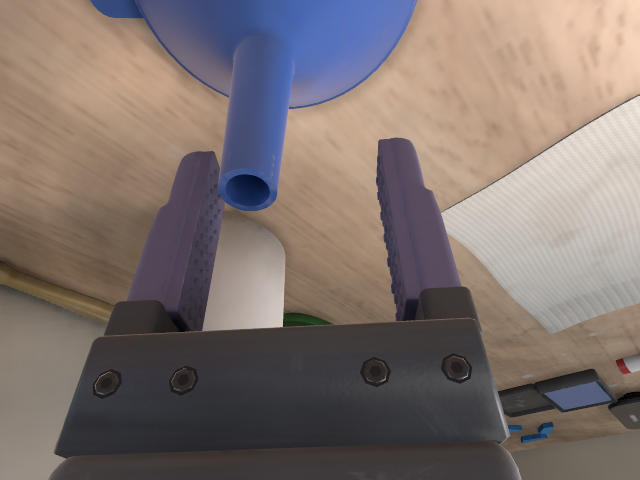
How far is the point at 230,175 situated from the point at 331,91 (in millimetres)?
112

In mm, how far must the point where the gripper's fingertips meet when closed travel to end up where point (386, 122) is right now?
106

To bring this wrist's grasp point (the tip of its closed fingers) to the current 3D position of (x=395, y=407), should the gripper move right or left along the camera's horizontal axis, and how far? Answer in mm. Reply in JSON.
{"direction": "right", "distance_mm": 18}

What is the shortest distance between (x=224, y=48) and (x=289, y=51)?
0.066ft

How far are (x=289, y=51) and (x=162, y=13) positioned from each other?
6.5 cm

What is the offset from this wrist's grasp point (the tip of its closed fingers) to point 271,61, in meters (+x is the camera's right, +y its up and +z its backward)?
(-0.005, 0.021, 0.026)

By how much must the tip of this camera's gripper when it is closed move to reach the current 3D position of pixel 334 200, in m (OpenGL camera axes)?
(0.016, 0.002, -0.134)

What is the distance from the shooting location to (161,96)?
0.20m

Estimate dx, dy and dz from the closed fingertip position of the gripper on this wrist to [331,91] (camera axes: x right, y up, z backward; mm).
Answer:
(12, 41, -48)

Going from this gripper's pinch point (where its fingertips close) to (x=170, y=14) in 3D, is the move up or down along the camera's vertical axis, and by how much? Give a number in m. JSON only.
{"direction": "up", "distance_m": 0.054}

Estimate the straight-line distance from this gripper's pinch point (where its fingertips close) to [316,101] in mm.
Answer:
77

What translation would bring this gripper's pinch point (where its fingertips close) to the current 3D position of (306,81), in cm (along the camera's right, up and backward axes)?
(0.2, 2.8, -0.5)

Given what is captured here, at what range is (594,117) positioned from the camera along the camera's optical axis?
218 millimetres

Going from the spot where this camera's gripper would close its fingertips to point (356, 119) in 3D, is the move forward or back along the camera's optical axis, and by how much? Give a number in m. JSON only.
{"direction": "forward", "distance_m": 0.087}

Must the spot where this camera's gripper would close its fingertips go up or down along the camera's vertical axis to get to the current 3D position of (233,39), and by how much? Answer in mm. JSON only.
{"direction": "up", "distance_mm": 32}

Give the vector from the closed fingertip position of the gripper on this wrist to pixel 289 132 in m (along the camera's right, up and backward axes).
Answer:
(-0.010, 0.035, -0.093)

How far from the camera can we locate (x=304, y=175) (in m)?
0.24

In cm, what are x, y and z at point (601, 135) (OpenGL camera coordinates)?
(15.7, 5.8, -22.6)

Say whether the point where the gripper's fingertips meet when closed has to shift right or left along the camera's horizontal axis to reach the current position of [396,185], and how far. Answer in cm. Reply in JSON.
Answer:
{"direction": "right", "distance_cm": 2.7}

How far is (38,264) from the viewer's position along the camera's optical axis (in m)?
0.31
